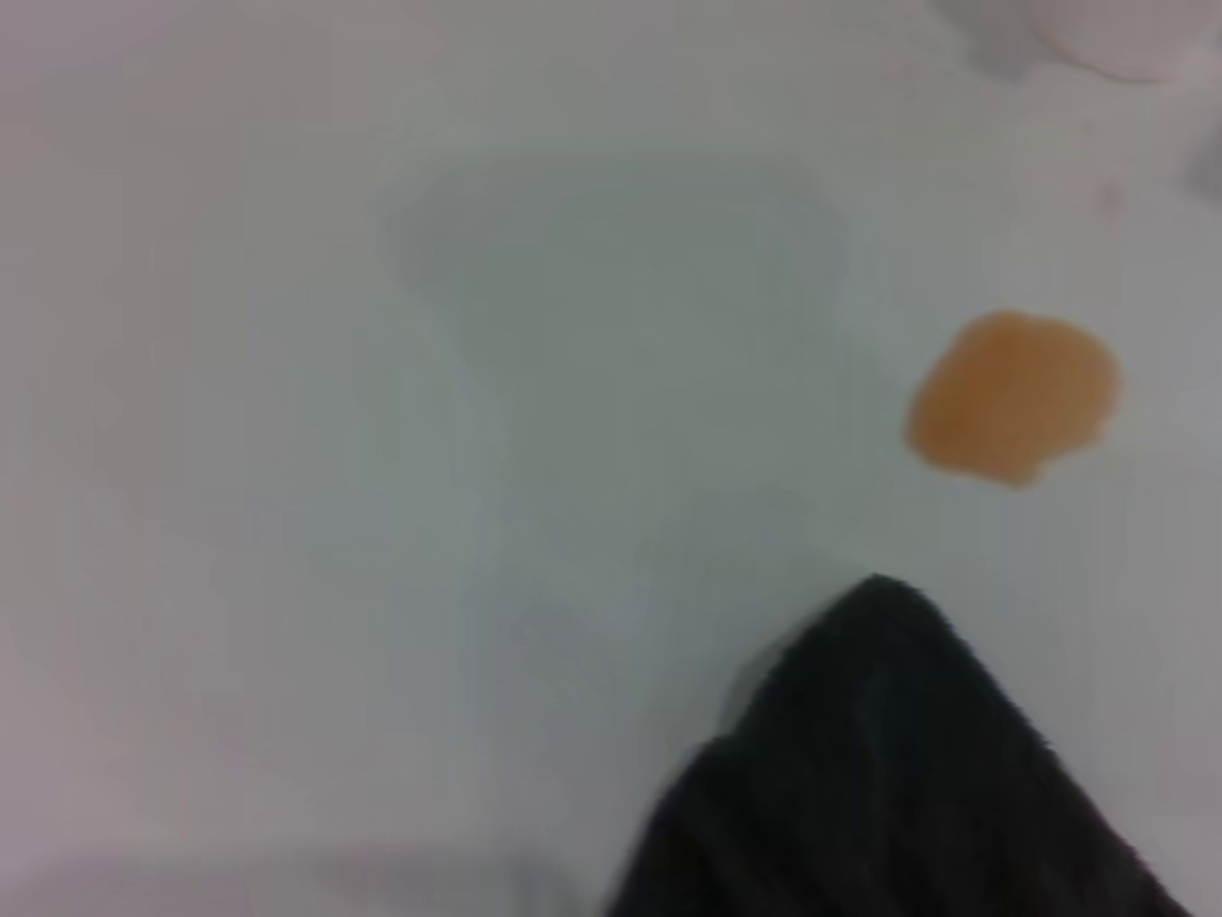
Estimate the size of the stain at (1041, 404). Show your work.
True span ≈ 4.1 cm
Edges: (929, 376), (1105, 420)
Span in the image = sqrt((1105 - 929)^2 + (420 - 376)^2) = 181 px
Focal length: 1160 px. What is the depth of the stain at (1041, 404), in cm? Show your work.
Depth = focal length * true span / span in the image = 1160 * 4.1 / 181 = 26.3 cm
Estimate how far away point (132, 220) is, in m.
0.269
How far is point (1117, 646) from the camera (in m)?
0.241
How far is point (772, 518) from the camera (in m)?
0.247
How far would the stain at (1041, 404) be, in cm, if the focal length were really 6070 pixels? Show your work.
Depth = focal length * true span / span in the image = 6070 * 4.1 / 181 = 137.5 cm
